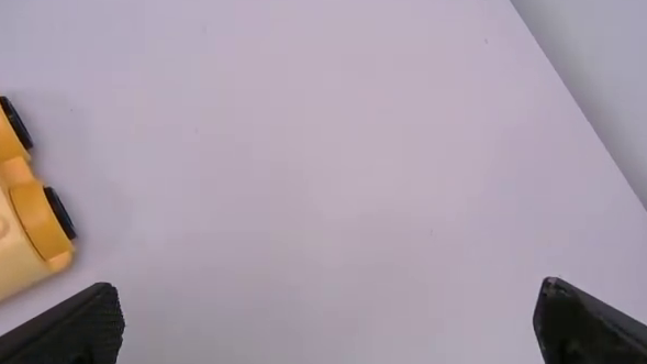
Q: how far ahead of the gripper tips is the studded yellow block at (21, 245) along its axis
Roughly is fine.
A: Around 7 cm to go.
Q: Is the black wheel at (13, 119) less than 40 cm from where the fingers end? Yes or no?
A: yes
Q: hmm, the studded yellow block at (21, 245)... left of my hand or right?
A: Left!
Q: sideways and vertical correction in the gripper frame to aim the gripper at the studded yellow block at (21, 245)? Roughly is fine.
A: It's 12 cm left and 4 cm down in the gripper's frame.
